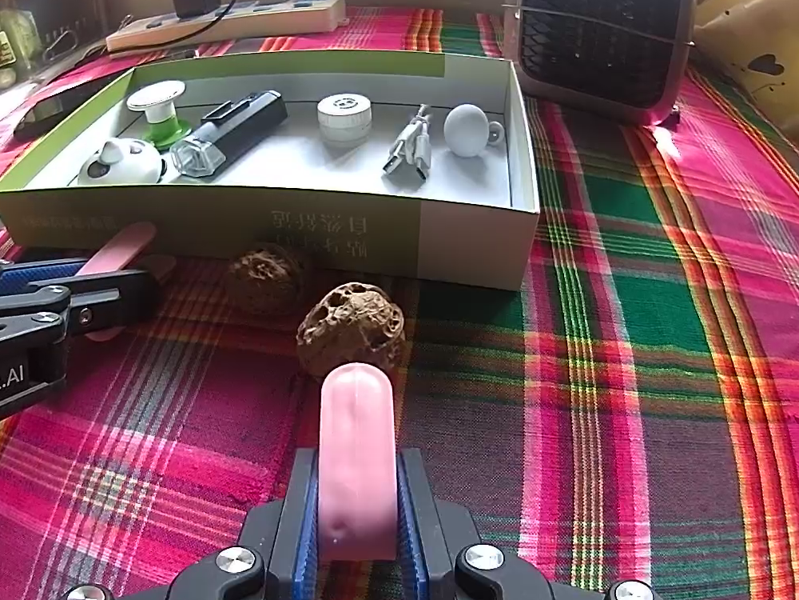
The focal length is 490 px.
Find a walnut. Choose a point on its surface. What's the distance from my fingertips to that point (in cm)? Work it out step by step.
Where the fingertips would meet: at (356, 477), depth ≈ 12.9 cm
Walnut: at (352, 329), depth ≈ 13.1 cm
Forward = object depth - fingertip depth = 13.1 - 12.9 = 0.2 cm
Right of the fingertips ≈ -0.1 cm
Down from the fingertips ≈ -4.0 cm
Straight-line distance = sqrt(forward^2 + right^2 + down^2) = sqrt(0.2^2 + (-0.1)^2 + (-4.0)^2) = 4.0 cm
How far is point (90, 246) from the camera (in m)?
0.195
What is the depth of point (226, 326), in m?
0.166
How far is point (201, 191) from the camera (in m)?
0.160
